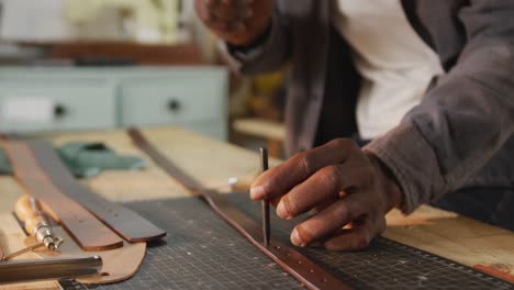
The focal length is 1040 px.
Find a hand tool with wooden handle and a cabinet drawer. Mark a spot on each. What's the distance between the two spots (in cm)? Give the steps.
Hand tool with wooden handle: at (36, 222), depth ≈ 149.8 cm
Cabinet drawer: at (172, 100), depth ≈ 357.8 cm
Offset across the image ≈ 26.5 cm
Depth offset = 357.8 - 149.8 = 208.0 cm
Distance = √(offset across the image² + depth offset²) = √(26.5² + 208.0²) = 209.7 cm
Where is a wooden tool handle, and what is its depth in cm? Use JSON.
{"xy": [30, 212], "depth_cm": 155.7}
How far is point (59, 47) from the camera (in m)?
3.491
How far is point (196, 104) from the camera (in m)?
3.641
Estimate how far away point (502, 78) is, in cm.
158.6
